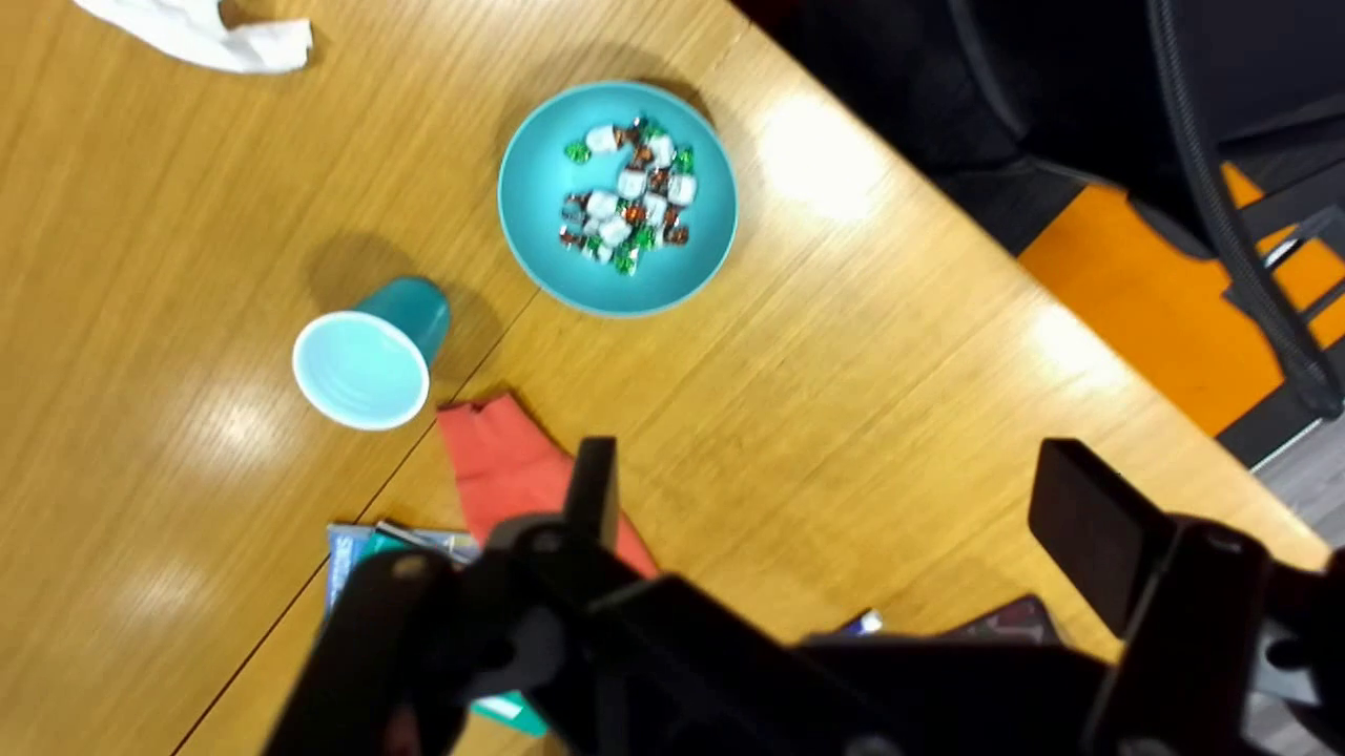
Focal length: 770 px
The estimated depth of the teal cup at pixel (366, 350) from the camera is 59.8cm.
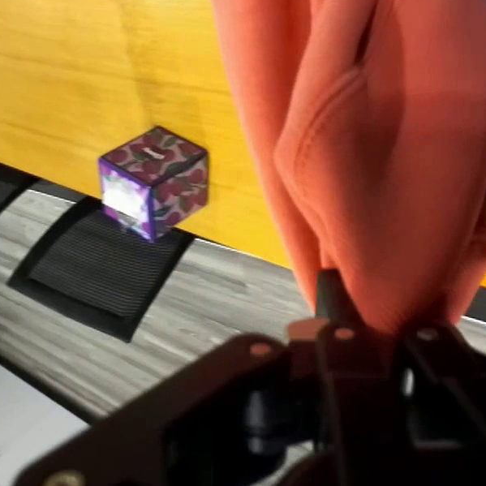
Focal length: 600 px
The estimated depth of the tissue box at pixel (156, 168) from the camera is 89.6cm.
